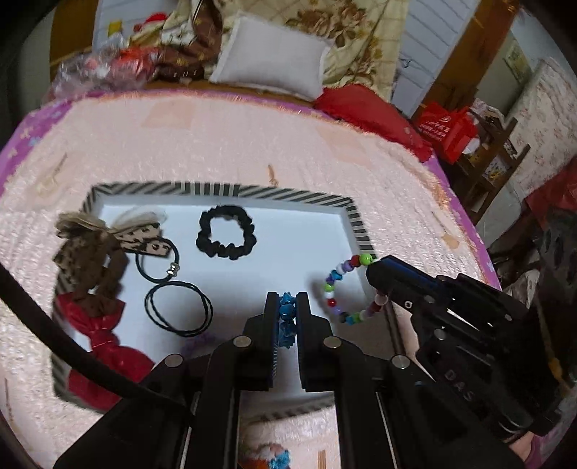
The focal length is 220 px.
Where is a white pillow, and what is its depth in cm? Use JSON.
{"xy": [263, 56], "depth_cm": 57.4}
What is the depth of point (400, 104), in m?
0.960
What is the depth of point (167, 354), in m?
0.153
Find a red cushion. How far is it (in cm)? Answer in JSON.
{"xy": [355, 105], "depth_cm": 57.9}
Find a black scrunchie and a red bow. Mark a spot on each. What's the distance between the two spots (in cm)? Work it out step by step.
Black scrunchie: at (213, 248), depth ≈ 21.6 cm
Red bow: at (129, 362), depth ≈ 12.7 cm
Offset across the image ≈ 10.8 cm
Depth offset = 21.6 - 12.7 = 8.9 cm
Straight-line distance = √(offset across the image² + depth offset²) = √(10.8² + 8.9²) = 14.0 cm
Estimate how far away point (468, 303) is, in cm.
11.3
